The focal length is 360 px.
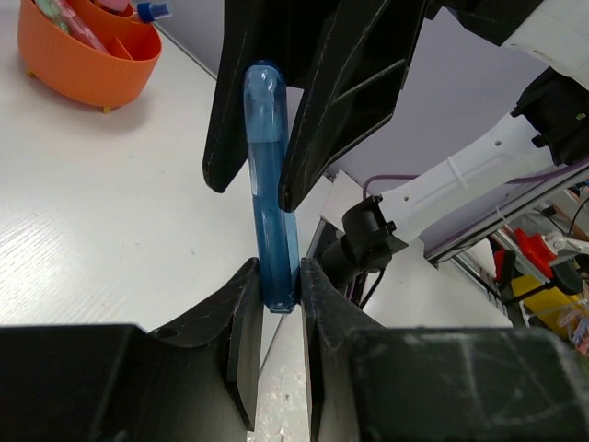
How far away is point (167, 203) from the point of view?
1.501ft

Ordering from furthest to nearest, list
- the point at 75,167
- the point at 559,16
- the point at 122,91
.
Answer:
the point at 122,91
the point at 75,167
the point at 559,16

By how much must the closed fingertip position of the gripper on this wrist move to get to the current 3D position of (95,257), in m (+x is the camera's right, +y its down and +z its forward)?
(-0.199, 0.015, 0.212)

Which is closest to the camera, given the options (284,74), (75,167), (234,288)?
(234,288)

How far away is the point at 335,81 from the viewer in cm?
10.3

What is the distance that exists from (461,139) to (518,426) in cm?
74.8

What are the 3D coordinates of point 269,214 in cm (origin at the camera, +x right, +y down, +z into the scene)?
(-1.0, -0.4, 12.5)

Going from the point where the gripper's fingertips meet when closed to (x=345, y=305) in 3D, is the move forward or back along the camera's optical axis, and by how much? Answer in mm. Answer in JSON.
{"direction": "back", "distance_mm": 58}

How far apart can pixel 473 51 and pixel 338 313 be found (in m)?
0.670

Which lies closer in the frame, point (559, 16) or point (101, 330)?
point (101, 330)

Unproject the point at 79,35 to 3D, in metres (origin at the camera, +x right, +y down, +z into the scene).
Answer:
(-0.241, -0.211, 0.394)

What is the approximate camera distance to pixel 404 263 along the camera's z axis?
75.5 centimetres

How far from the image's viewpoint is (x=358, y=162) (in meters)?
0.777

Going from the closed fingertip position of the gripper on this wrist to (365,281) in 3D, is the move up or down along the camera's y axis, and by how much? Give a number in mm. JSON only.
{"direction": "down", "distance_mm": 80}

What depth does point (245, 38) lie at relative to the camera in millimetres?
108

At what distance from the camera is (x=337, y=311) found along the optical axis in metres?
0.088

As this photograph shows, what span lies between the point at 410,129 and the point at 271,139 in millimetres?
660

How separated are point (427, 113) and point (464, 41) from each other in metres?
0.131

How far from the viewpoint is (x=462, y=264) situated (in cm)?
92.9

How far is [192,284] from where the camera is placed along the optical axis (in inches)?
16.38

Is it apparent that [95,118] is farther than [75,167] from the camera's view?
Yes

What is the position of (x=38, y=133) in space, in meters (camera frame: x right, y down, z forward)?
(-0.288, -0.102, 0.396)

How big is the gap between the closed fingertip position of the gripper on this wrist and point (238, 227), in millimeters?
372

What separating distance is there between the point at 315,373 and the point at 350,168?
78.0cm

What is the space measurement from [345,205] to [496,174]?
34.4 centimetres

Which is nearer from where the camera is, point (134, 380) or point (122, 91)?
point (134, 380)

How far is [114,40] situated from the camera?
421mm
